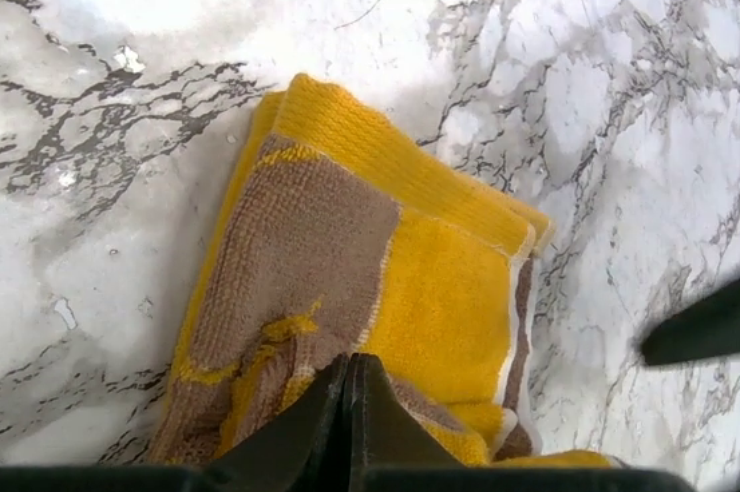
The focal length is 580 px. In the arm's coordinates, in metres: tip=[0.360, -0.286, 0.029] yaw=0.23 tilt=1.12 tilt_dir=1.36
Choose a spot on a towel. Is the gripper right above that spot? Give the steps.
Towel: pixel (374, 253)
Going straight down, the gripper lands at: (306, 364)
Offset right in the image ≈ 0.012 m
Offset up in the image ≈ 0.031 m
Image right, in the arm's axes = (cos(yaw), sin(yaw)) = (cos(0.23), sin(0.23)) = (0.974, 0.228)
Image up, in the arm's axes = (-sin(yaw), cos(yaw)) = (-0.228, 0.974)
Move = offset right × image right + offset up × image up = 0.012 × (0.974, 0.228) + 0.031 × (-0.228, 0.974) = (0.005, 0.033) m
Target = tip + move = (0.360, -0.286) + (0.005, 0.033) = (0.365, -0.253) m
Distance to move = √(0.005² + 0.033²) = 0.033 m
Lined up (within 0.02 m)? 0.033 ≥ 0.02, so no
